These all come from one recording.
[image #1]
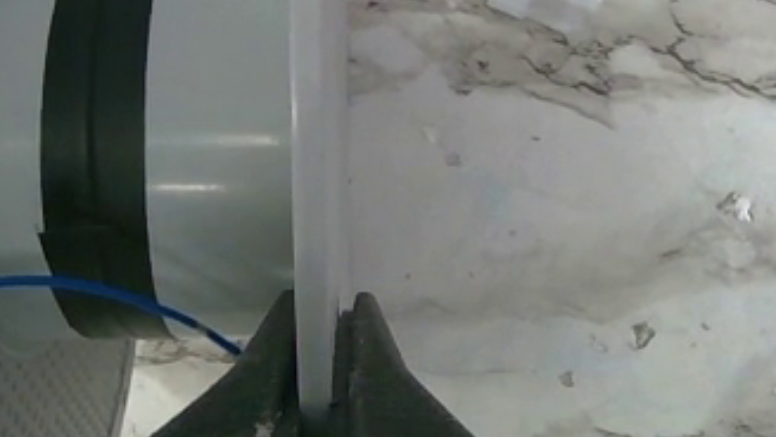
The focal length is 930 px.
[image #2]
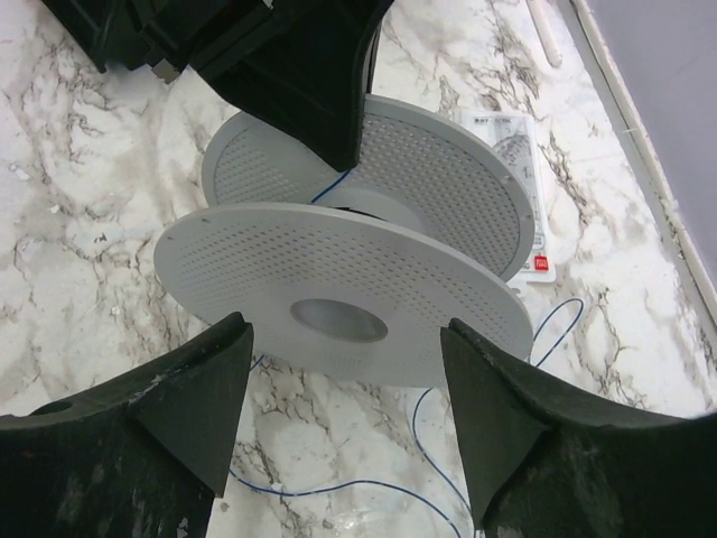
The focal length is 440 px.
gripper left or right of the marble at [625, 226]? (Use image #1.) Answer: Left
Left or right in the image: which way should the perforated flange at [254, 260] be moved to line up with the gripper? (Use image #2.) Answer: Right
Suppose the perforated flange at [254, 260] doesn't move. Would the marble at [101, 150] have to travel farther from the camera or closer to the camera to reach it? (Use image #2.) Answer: Closer
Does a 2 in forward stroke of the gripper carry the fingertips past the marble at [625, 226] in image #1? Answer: No
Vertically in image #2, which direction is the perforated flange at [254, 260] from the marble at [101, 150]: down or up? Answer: Down
